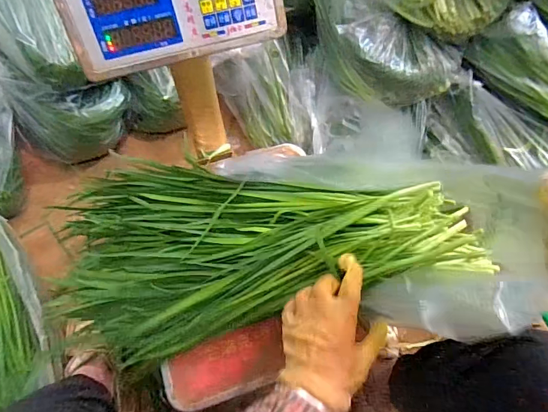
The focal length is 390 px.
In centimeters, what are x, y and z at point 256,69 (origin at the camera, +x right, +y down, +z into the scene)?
(-3.6, -28.0, 80.9)

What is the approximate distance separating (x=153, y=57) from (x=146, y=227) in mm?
226

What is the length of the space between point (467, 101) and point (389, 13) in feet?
0.742

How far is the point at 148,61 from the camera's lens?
45.9cm

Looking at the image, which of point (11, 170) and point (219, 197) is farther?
point (11, 170)

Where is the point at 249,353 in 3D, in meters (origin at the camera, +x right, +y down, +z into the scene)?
(-0.033, 0.197, 0.526)

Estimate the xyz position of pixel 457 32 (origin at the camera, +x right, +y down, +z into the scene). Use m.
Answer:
(0.309, -0.291, 0.660)

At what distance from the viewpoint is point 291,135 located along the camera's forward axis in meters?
0.787

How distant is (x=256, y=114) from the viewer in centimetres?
83.9

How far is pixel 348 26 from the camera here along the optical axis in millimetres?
637

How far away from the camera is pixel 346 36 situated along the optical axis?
0.646 m

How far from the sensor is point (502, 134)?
74.6 centimetres

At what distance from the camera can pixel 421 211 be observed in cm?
44.8

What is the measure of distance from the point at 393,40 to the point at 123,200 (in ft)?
1.614

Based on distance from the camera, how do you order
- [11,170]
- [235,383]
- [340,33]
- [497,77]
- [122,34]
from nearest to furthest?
1. [122,34]
2. [235,383]
3. [340,33]
4. [497,77]
5. [11,170]

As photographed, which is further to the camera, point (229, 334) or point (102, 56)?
point (229, 334)

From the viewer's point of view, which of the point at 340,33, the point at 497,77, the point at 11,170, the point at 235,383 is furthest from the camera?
the point at 11,170

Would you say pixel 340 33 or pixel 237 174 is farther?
pixel 340 33

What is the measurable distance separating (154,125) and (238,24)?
0.461 metres

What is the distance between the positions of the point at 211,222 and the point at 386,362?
36.9 centimetres

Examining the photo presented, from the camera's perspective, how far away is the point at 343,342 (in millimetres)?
376

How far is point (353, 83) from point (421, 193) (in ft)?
1.075

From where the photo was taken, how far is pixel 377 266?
0.420 metres
